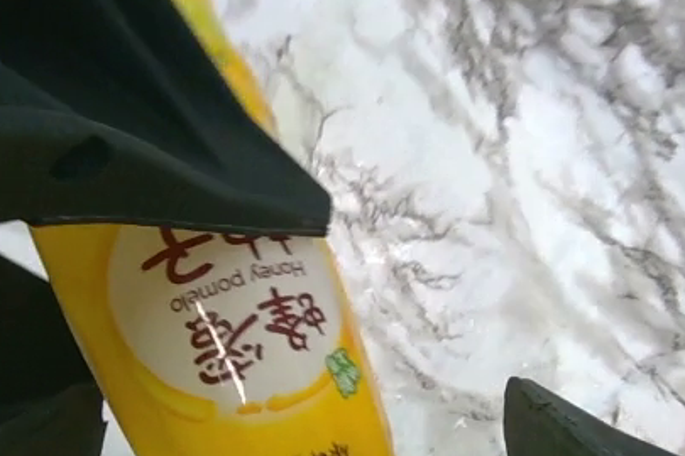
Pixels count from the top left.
**How far should you strafe to line up with the yellow bottle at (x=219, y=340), in millimeters? Return JSON. Positive means right.**
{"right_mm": -17}

**Estimate the camera's range to the yellow bottle. (Unit: millimeters) Return JSON.**
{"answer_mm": 132}

